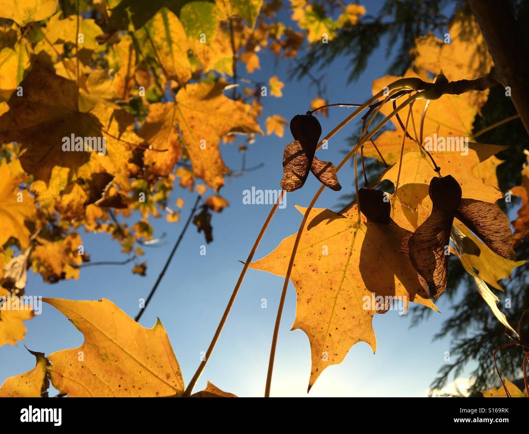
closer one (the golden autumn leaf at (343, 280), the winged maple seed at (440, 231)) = the winged maple seed
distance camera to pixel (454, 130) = 240 millimetres
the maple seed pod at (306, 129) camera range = 144 millimetres
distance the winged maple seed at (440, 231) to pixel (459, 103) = 130 millimetres
